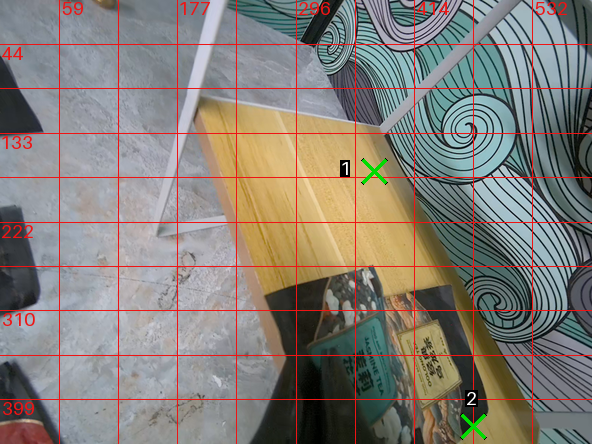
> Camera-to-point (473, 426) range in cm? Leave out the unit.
15.0
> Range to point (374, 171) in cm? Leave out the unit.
21.8
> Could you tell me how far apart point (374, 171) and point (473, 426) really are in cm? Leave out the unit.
17.7
